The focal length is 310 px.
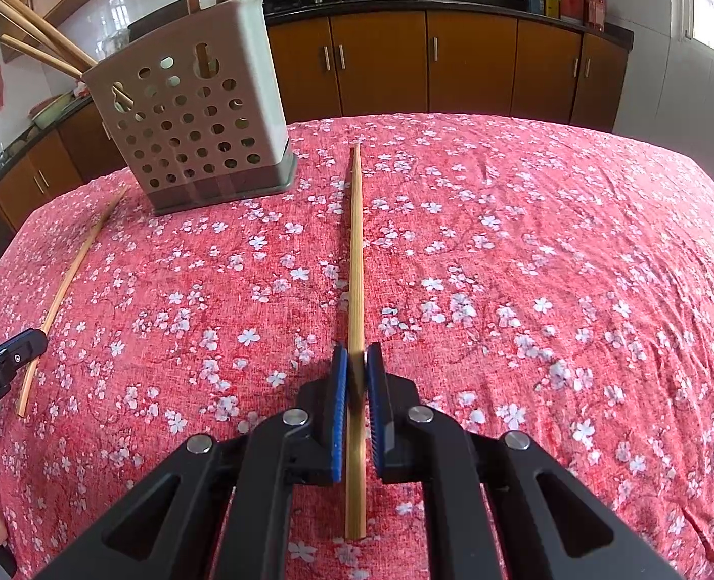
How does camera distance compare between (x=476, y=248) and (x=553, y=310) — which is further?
(x=476, y=248)

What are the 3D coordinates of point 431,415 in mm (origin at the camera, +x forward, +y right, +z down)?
(78, 20, 34)

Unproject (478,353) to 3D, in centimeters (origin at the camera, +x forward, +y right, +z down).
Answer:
(12.5, 5.2, 2.7)

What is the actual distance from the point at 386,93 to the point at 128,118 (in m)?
1.202

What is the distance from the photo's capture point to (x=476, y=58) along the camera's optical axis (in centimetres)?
95.1

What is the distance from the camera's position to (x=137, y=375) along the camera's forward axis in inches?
5.09

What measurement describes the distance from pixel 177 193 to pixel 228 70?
0.109m

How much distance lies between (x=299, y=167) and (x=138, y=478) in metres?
0.235

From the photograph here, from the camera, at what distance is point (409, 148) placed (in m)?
0.236

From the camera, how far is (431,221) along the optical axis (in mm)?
178

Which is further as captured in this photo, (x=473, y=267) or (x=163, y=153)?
(x=163, y=153)

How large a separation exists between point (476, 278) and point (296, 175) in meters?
0.154

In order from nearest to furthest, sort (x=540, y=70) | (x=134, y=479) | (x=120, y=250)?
1. (x=134, y=479)
2. (x=120, y=250)
3. (x=540, y=70)

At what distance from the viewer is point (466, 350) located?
4.98 inches

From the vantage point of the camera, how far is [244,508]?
0.048 meters

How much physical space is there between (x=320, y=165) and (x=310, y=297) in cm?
12.8

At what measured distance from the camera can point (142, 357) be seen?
0.443 feet

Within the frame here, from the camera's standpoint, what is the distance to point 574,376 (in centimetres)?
10.9

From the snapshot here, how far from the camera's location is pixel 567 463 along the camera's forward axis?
8.8cm

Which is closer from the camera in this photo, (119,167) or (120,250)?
(120,250)

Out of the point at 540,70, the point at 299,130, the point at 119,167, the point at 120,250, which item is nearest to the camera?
the point at 120,250

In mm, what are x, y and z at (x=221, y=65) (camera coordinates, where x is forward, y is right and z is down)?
(132, -78, -128)

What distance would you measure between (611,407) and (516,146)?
0.232 metres
